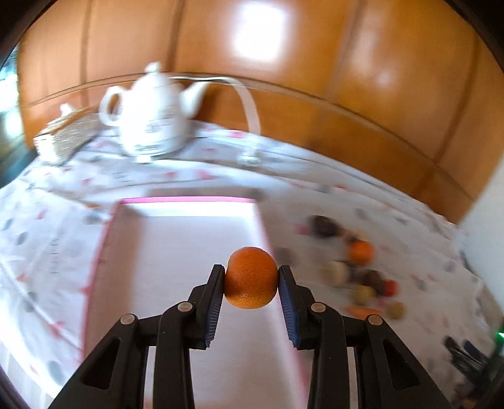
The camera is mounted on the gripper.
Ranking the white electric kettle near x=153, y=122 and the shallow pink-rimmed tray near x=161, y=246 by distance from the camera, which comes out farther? The white electric kettle sits farther back.
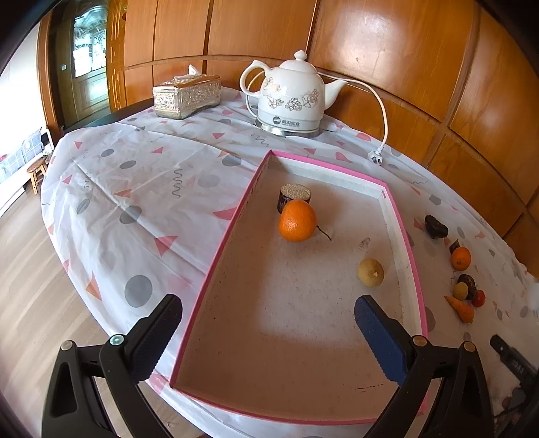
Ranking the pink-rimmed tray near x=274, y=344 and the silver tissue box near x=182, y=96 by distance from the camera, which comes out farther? The silver tissue box sits farther back.
